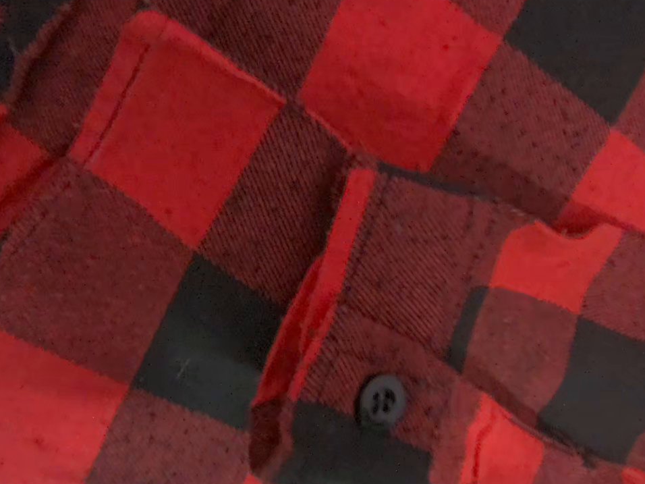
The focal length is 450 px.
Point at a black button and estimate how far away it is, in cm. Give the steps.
Pixel: (384, 401)
Opposite edges: (377, 428), (386, 373)
Apparent span = sqrt((386 - 377)^2 + (428 - 373)^2) = 56 px
Real span: about 1.2 cm
Distance = focal length * real span / apparent span = 450 * 1.2 / 56 = 9.6 cm
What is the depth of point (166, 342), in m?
0.106
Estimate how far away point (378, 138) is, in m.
0.116
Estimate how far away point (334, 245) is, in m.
0.094
